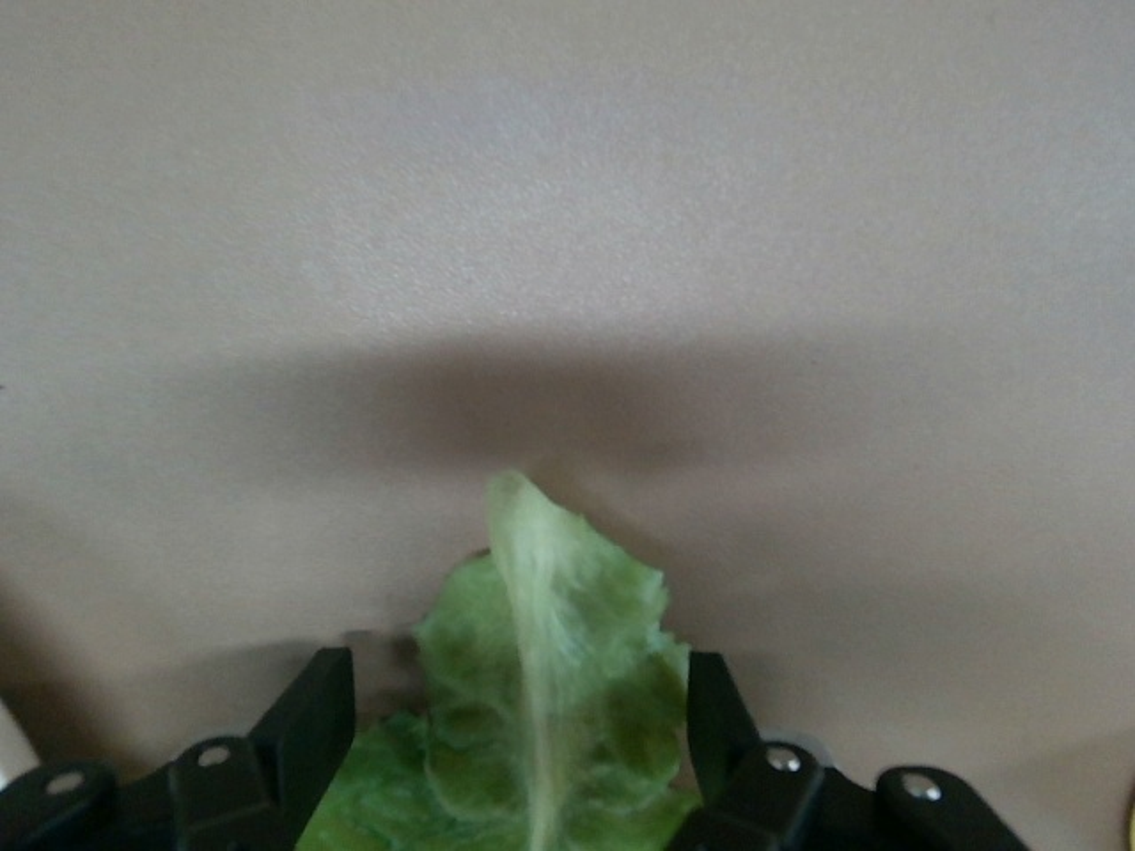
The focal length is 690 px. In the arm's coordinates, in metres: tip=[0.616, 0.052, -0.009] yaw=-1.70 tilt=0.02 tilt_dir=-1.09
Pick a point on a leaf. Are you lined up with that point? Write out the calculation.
Leaf: at (534, 711)
Spot straight below the gripper: (526, 678)
Gap right in the image ≈ 0.003 m
Gap up in the image ≈ 0.002 m
Image right, in the arm's axes = (cos(yaw), sin(yaw)) = (cos(-1.70), sin(-1.70)) = (-0.129, -0.992)
Image up, in the arm's axes = (-sin(yaw), cos(yaw)) = (0.992, -0.129)
Move = gap right × image right + gap up × image up = 0.003 × (-0.129, -0.992) + 0.002 × (0.992, -0.129) = (0.002, -0.003) m
Target = tip + move = (0.616, 0.052) + (0.002, -0.003) = (0.618, 0.049) m
Length of the move = √(0.002² + (-0.003)²) = 0.004 m
Lined up (within 0.02 m)? 0.004 < 0.02, so yes
